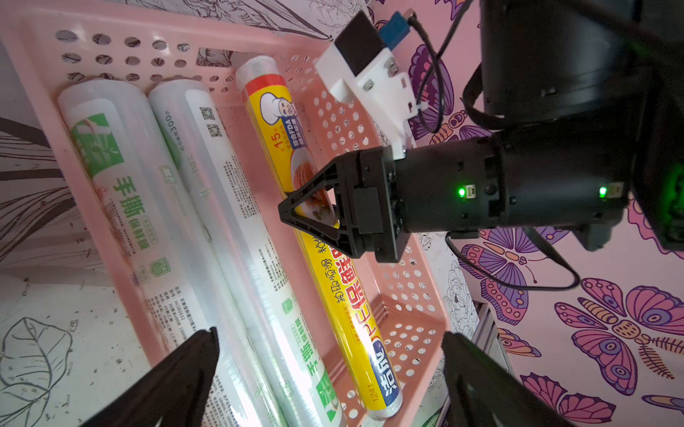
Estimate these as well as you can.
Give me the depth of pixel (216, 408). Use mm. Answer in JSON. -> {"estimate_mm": 151}
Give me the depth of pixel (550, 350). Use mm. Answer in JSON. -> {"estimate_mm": 499}
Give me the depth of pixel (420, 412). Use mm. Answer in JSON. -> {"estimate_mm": 340}
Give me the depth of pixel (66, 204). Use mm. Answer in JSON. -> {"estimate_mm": 162}
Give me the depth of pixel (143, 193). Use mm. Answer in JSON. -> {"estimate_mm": 155}
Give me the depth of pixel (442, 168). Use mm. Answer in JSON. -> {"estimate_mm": 143}
